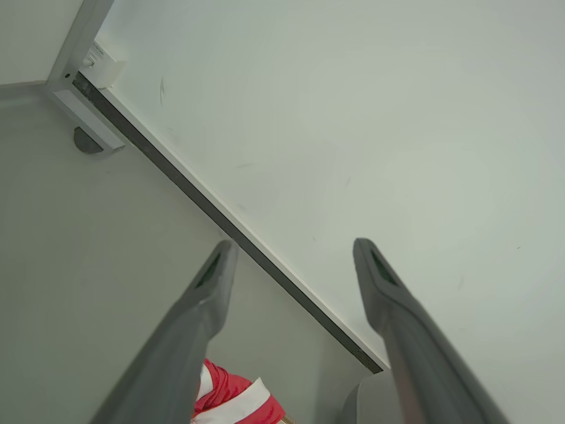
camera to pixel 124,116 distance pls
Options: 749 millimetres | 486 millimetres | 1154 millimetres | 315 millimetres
749 millimetres
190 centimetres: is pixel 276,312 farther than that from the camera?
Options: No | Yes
No
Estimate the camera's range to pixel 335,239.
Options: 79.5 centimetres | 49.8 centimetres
79.5 centimetres
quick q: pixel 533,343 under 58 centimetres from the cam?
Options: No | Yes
No
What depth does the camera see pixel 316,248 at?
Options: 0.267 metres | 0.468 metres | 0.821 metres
0.821 metres
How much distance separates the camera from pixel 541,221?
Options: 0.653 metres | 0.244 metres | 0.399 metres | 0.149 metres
0.653 metres
